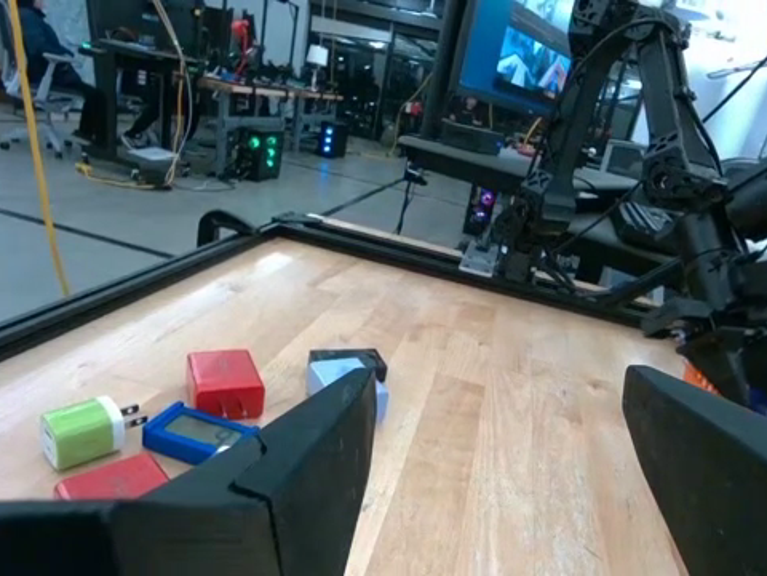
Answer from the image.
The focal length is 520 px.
Report the distance the green block near [85, 431] lies ahead of the fingertips along the gripper's heading. A rough figure will do. Answer: 15cm.
In the wrist view, how should the gripper be shifted to sit in line with the green block near [85, 431]? A rough figure will do. Answer: Left 22cm / down 12cm.
